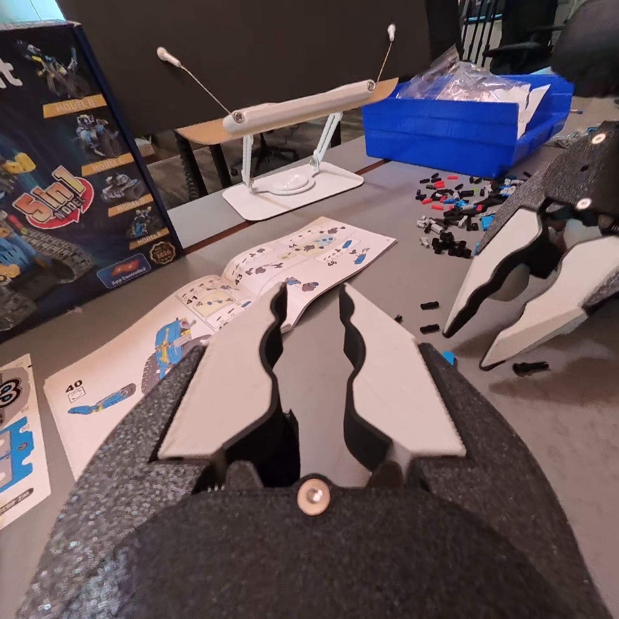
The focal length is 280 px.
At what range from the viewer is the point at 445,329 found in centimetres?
21.7

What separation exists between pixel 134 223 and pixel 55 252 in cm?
7.7

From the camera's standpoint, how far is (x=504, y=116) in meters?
0.380

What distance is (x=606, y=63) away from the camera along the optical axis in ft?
0.355

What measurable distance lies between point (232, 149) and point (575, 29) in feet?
11.872

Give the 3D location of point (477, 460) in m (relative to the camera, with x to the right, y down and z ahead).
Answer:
(0.036, 0.033, 0.060)

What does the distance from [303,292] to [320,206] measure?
228 millimetres

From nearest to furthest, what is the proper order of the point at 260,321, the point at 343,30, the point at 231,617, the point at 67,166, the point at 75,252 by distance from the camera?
the point at 231,617 < the point at 260,321 < the point at 67,166 < the point at 75,252 < the point at 343,30

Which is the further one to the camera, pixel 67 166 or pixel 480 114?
pixel 480 114

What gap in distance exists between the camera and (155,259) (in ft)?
1.199

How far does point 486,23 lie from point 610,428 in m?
4.522

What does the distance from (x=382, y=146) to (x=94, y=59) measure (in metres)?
0.463

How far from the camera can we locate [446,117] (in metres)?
0.436

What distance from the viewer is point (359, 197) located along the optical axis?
458 mm

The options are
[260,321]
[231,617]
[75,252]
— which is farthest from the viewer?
[75,252]

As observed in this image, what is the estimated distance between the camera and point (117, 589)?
4.1cm

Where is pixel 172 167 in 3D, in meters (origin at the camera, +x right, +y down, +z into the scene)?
(-1.454, -1.512, 3.082)

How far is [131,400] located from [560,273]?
31.4 centimetres

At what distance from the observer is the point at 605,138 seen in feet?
0.539

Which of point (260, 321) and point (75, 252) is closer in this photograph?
point (260, 321)

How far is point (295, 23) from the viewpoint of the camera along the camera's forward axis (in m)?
0.340

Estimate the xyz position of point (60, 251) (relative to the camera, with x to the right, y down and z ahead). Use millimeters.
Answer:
(-251, -59, 296)

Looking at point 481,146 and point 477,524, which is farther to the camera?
point 481,146
